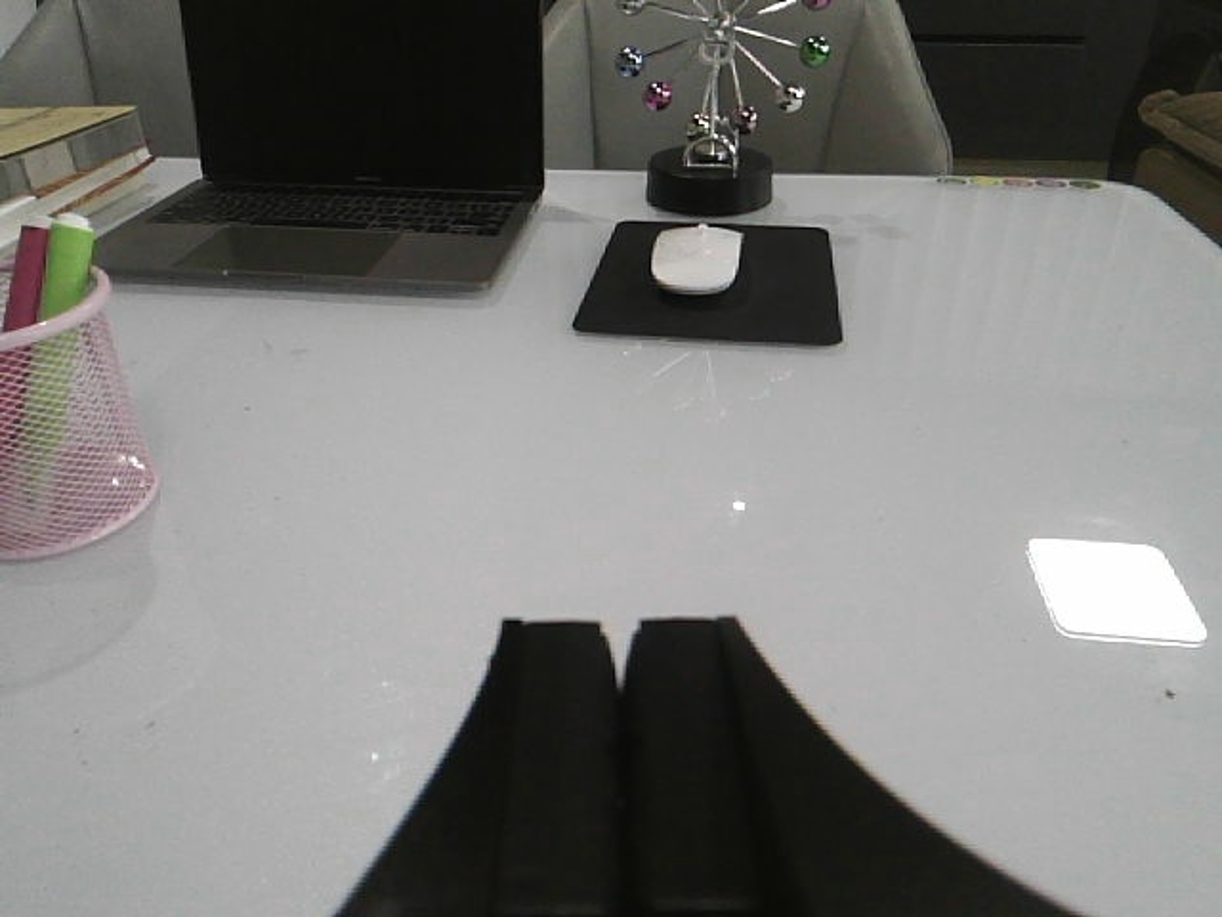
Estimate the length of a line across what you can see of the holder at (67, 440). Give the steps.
Physical size ≈ 10.4 cm
Edge pixels: (79, 306), (79, 547)
Size in pixels = 547 - 306 = 241 px
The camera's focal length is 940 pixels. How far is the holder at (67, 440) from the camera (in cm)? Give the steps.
Distance from the camera = focal length * physical size / size in pixels = 940 * 10.4 / 241 = 40.6 cm
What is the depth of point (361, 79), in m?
0.780
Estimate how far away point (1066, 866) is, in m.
0.272
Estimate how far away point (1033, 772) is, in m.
0.300
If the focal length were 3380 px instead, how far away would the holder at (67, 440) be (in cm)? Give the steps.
Distance from the camera = focal length * physical size / size in pixels = 3380 * 10.4 / 241 = 145.9 cm
